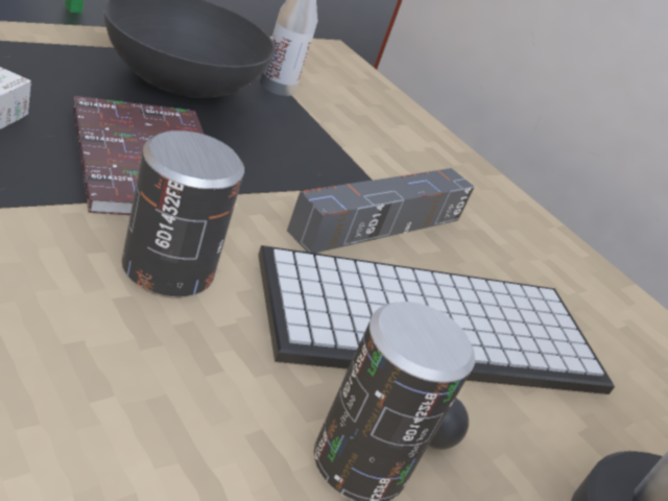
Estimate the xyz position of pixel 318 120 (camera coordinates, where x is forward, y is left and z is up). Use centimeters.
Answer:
(92.8, 1.8, 15.8)

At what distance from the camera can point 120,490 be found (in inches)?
17.50

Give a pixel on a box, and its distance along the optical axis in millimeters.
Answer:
(377, 209), 717 millimeters

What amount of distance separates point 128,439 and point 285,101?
557 millimetres

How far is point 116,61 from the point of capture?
0.885 metres

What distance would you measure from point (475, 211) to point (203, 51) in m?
0.388

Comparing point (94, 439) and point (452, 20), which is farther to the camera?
point (452, 20)

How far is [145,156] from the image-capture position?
539 millimetres

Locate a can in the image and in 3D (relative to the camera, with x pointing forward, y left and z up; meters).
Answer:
(391, 400), at (0.436, -0.033, -0.085)

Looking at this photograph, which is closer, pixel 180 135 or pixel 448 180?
pixel 180 135

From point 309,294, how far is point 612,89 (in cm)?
55.1

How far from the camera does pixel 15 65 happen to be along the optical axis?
0.804 m

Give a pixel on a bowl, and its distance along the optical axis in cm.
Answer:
(188,40), 94.4 cm

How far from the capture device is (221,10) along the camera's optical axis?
3.091ft

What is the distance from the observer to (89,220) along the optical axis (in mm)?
635

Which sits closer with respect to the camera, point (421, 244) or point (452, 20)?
point (421, 244)

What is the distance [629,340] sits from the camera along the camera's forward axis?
0.746 metres

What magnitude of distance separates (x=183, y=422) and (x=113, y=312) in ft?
0.360

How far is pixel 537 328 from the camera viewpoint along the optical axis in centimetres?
68.2

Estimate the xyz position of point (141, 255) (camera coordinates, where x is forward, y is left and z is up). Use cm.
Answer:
(56.9, 14.3, -0.3)
